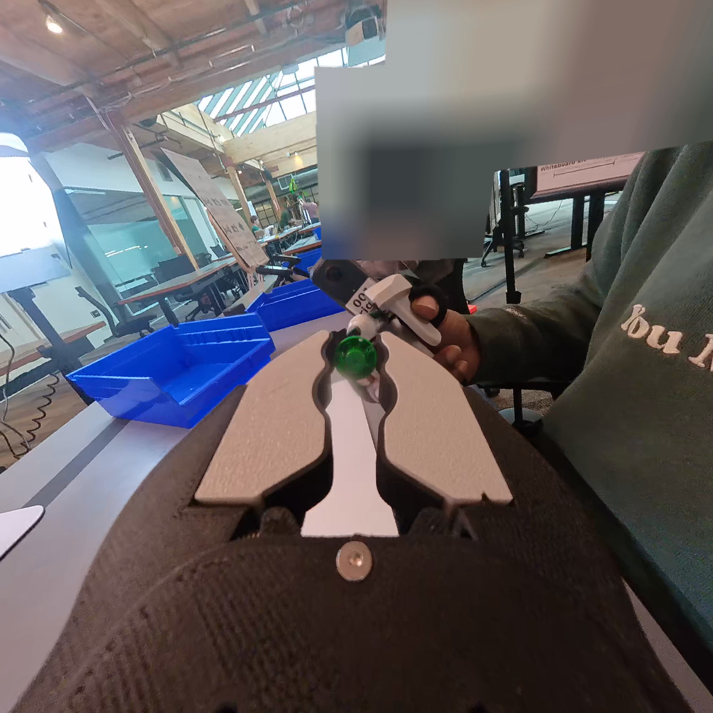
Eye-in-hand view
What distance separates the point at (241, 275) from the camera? 496.3 cm
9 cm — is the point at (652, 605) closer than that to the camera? nope
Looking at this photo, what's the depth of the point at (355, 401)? 39.7 cm
